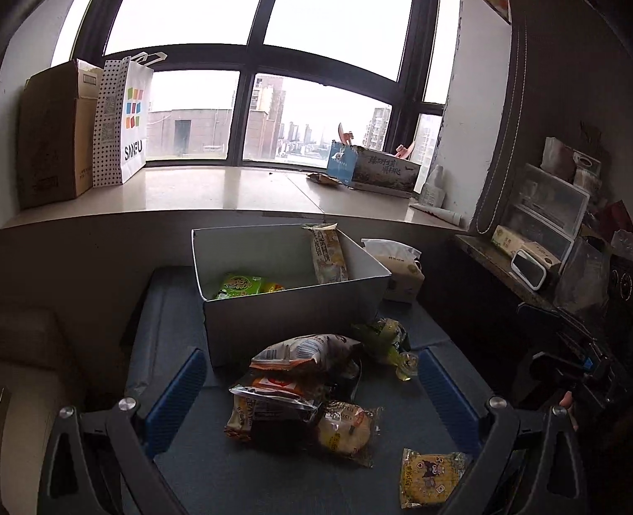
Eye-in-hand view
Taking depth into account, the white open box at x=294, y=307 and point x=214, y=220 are 283mm apart.
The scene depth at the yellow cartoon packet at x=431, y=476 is 201mm.
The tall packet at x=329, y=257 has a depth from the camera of 481mm.
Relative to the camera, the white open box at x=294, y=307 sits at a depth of 330mm.
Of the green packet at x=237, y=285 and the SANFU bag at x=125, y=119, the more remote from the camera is the SANFU bag.
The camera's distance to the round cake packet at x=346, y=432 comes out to 247mm.
